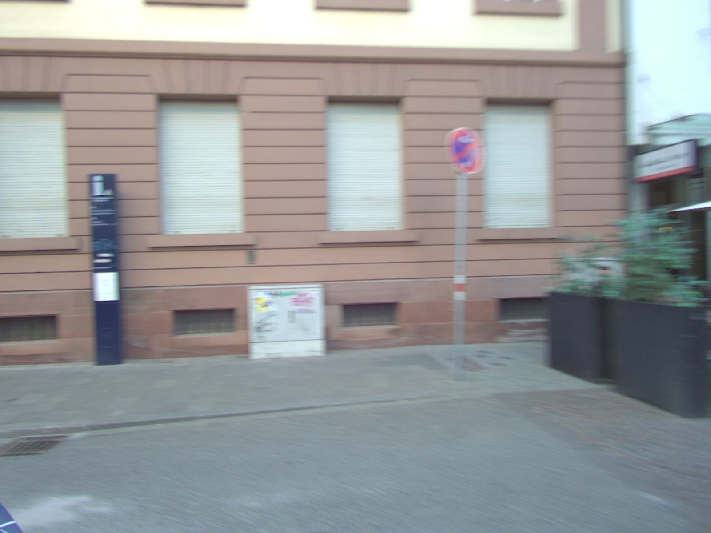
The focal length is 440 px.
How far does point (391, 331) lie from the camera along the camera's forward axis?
7.28m

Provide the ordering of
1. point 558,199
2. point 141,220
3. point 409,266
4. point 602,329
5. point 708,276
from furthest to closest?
1. point 558,199
2. point 409,266
3. point 141,220
4. point 602,329
5. point 708,276

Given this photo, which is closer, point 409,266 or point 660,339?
point 660,339

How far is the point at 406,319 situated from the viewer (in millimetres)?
7325

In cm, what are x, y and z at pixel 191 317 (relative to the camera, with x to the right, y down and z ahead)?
(-257, 77, 678)

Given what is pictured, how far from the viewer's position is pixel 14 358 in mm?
6426

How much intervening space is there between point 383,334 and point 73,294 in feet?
15.9

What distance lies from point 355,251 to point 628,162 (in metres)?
5.01

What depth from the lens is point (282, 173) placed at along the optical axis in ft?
23.1

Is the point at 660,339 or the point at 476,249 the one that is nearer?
the point at 660,339

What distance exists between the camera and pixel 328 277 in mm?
7158

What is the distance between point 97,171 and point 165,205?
108 cm

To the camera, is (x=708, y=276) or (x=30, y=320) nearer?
(x=708, y=276)

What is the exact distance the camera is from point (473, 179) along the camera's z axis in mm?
7580

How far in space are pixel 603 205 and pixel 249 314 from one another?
6.29 meters

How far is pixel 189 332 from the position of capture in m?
6.88

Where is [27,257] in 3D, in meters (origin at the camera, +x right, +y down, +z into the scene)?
(-4.97, -0.14, 6.37)

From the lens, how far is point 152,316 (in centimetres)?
661

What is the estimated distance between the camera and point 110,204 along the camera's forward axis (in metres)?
6.31

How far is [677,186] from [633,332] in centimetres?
727

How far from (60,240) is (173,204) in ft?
5.67

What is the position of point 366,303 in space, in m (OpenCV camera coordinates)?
(0.16, 0.58, 7.23)

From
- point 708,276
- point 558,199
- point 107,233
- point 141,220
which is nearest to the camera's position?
point 708,276
